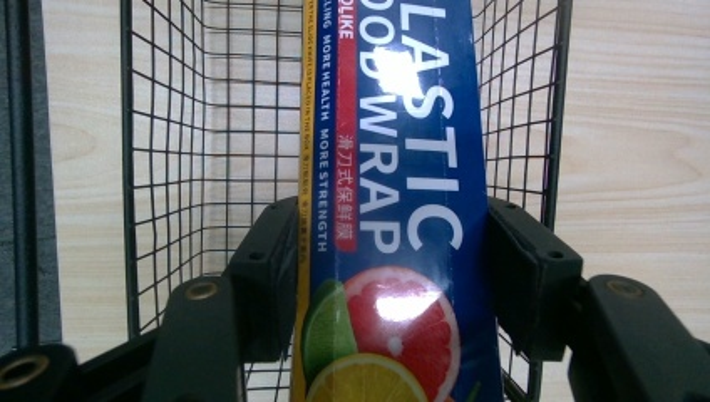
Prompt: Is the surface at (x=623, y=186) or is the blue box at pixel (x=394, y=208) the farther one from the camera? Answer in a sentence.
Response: From the camera's viewpoint, the farther of the surface at (x=623, y=186) and the blue box at pixel (x=394, y=208) is the surface at (x=623, y=186).

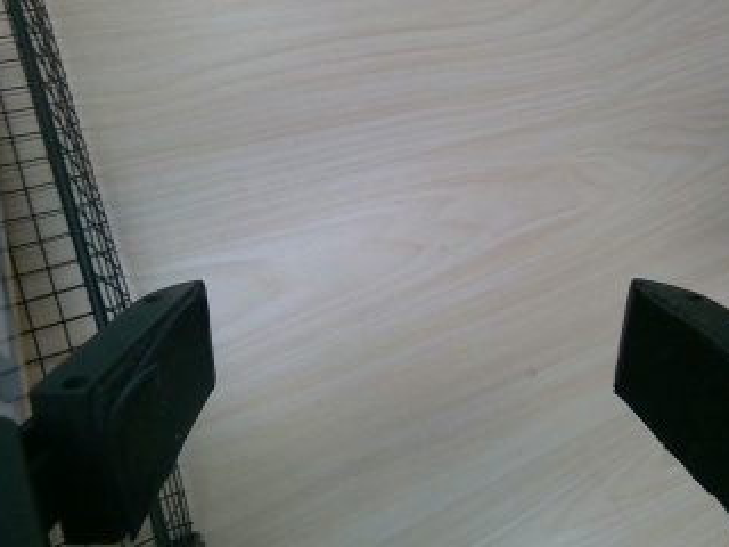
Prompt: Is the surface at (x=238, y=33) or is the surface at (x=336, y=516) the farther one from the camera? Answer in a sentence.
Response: From the camera's viewpoint, the farther of the surface at (x=238, y=33) and the surface at (x=336, y=516) is the surface at (x=238, y=33).

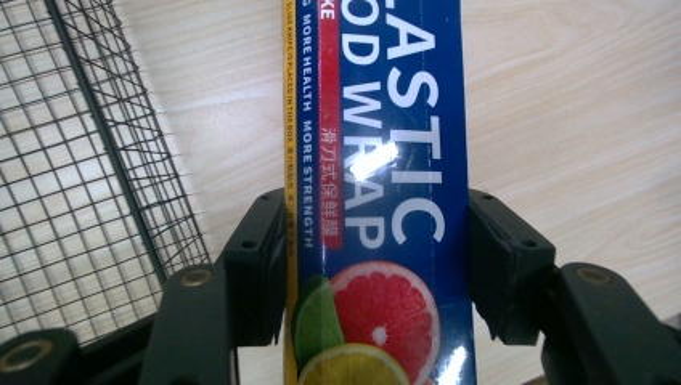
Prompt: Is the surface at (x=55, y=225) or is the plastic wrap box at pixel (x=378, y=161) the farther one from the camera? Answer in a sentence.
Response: From the camera's viewpoint, the farther of the surface at (x=55, y=225) and the plastic wrap box at pixel (x=378, y=161) is the surface at (x=55, y=225).

